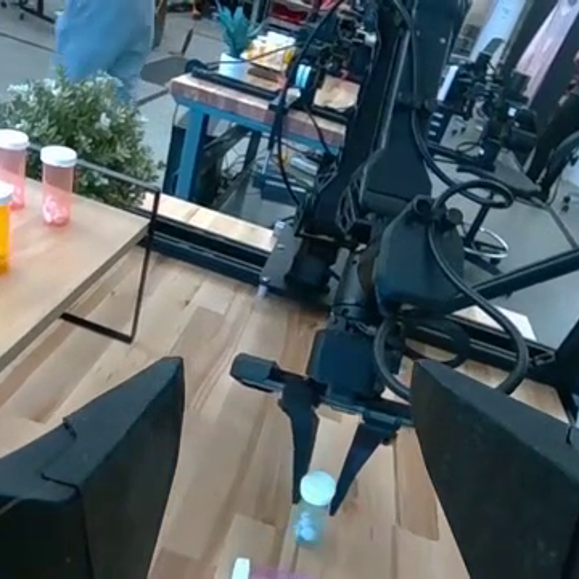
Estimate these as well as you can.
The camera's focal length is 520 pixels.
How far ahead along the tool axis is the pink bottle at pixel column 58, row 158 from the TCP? I'd say 32.0 cm.
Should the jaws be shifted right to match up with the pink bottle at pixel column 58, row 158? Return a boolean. false
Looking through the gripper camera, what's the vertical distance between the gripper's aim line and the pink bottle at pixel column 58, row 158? Around 1.6 cm up, I think.
